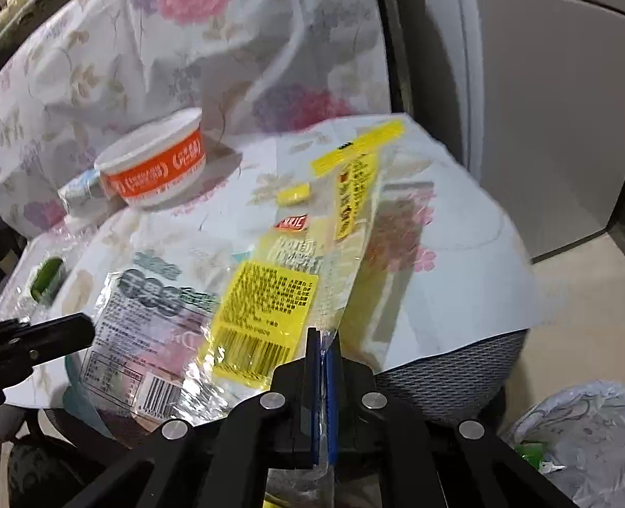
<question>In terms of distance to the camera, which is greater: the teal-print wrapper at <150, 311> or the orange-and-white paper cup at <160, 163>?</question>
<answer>The orange-and-white paper cup</answer>
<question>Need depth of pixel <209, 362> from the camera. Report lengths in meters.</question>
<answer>0.156 m</answer>
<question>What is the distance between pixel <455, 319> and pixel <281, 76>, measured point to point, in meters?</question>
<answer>0.345 m</answer>
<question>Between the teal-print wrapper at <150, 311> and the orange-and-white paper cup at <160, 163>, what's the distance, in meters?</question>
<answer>0.166 m</answer>
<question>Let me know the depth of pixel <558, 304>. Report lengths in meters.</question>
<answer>0.549 m</answer>
